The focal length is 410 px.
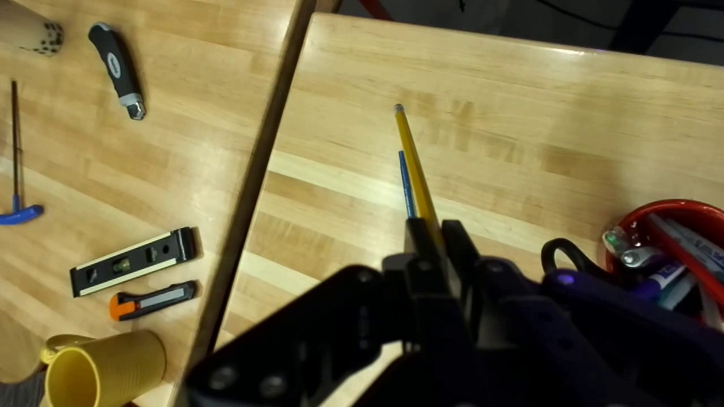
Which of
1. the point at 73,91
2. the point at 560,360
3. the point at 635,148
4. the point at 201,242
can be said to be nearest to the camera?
the point at 560,360

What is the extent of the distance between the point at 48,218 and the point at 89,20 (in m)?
0.312

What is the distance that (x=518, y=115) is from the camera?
0.415 meters

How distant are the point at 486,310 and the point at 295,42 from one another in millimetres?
476

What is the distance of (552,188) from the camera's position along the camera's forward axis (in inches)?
15.78

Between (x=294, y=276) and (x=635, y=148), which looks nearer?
(x=635, y=148)

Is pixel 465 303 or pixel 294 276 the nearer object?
pixel 465 303

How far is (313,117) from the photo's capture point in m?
0.493

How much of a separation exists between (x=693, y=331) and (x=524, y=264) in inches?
12.54

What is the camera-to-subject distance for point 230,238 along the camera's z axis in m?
0.531

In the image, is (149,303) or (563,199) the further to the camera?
(149,303)

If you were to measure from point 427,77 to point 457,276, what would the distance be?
1.144 ft

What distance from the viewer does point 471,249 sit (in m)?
0.142

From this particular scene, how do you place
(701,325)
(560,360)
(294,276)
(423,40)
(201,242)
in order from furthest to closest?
(201,242) > (294,276) > (423,40) > (701,325) > (560,360)

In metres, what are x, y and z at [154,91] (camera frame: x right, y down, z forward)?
(-0.291, -0.157, 0.581)

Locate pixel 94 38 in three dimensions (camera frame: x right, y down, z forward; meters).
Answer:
(-0.381, -0.234, 0.590)

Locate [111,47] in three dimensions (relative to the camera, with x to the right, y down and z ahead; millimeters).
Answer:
(-350, -218, 579)

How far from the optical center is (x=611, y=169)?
0.385 meters

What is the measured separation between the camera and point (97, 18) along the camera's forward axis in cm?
62.8

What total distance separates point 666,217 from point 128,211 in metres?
0.625

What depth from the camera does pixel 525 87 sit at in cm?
41.4

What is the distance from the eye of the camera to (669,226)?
31.2cm

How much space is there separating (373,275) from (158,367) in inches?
21.01
